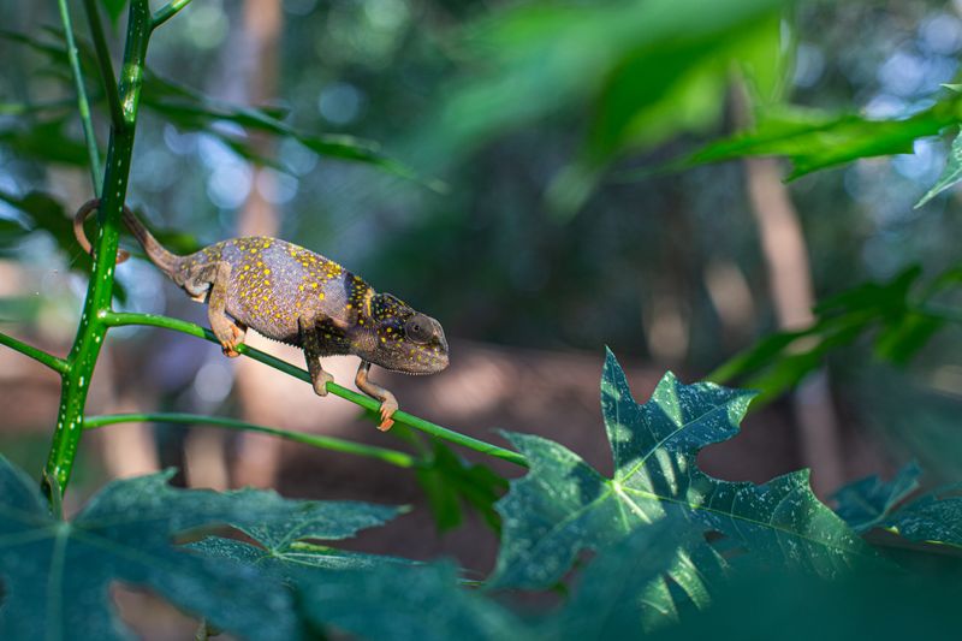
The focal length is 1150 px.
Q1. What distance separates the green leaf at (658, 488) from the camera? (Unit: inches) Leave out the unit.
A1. 15.6

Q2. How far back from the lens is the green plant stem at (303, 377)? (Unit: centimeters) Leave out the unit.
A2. 43.7

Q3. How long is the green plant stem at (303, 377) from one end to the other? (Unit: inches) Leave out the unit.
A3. 6.3

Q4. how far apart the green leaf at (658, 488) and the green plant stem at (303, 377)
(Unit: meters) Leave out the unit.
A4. 0.140

